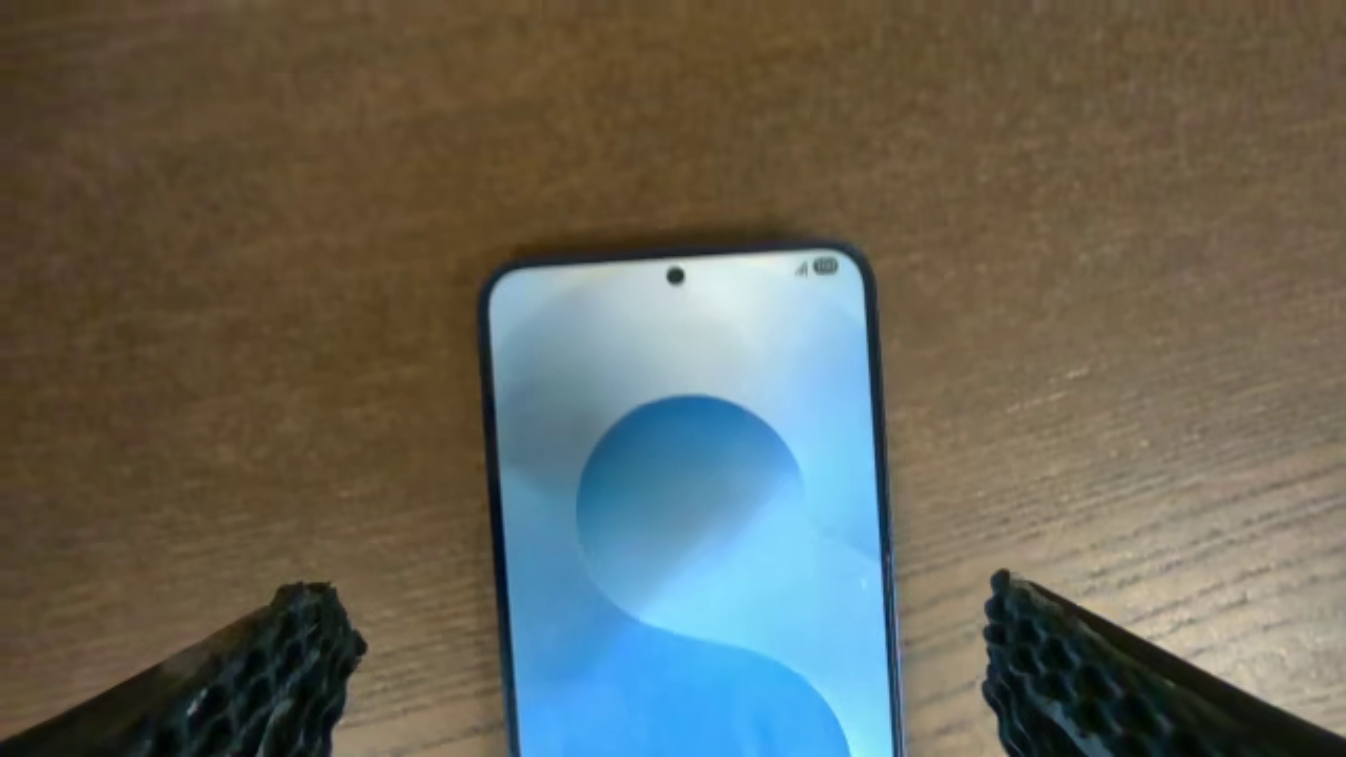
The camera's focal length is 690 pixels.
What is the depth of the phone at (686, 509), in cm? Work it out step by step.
Actual size ≈ 7.4 cm
Edges: (493, 521), (885, 497)
Size in the image = √((885 − 493)² + (521 − 497)²) = 393 px
Depth = focal length × actual size / size in the image = 690 × 7.4 / 393 = 13.0 cm
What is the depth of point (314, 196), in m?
0.134
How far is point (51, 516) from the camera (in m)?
0.132
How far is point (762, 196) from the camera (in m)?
0.137
